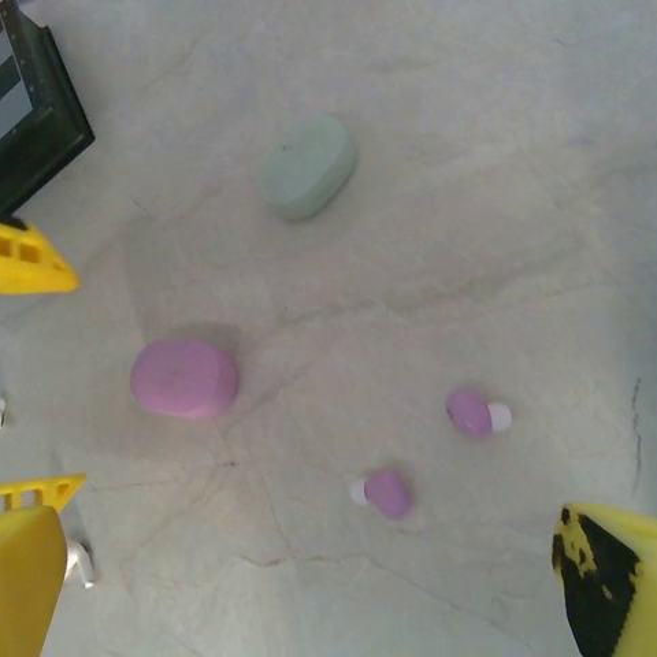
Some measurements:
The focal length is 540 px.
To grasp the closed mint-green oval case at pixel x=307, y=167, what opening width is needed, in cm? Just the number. 5.7
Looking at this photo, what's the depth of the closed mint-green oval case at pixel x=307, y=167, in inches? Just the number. 11.4
